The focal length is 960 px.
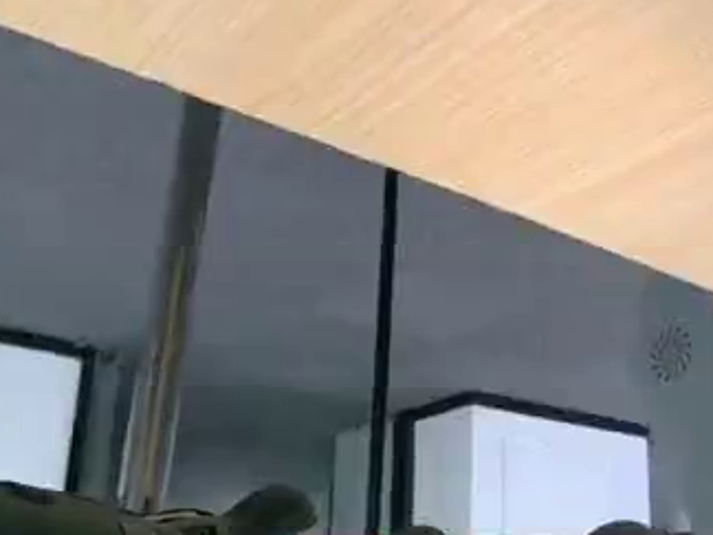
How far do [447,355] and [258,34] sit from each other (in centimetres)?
303.7

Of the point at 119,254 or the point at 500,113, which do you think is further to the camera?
the point at 119,254

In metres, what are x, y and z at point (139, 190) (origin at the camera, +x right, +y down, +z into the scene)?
(-0.513, -0.181, 2.338)

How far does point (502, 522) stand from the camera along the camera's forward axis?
3601 mm

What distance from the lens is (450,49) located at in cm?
37.9

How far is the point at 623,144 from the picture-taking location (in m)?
0.437

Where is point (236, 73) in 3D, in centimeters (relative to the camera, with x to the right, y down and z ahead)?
(-4.8, -7.9, 40.3)

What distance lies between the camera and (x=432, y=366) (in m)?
3.483

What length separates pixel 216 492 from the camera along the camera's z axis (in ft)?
14.771

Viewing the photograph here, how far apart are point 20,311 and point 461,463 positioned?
1.709 m

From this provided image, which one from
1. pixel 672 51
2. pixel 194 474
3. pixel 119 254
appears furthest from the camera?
pixel 194 474

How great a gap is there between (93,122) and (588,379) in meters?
2.187

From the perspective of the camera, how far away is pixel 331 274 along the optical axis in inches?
109.03

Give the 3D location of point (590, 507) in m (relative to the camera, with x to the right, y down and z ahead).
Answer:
(0.974, 0.994, 3.823)

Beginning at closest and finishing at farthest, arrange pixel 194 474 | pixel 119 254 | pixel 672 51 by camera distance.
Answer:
1. pixel 672 51
2. pixel 119 254
3. pixel 194 474

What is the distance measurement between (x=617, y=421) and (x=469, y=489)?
855 millimetres

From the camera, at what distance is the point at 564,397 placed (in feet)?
12.335

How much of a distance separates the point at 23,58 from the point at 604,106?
1644mm

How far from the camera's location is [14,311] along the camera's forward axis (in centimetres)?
320.3

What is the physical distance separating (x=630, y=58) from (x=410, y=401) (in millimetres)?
3649

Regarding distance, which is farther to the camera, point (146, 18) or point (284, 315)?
point (284, 315)

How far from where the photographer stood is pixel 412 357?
134.72 inches
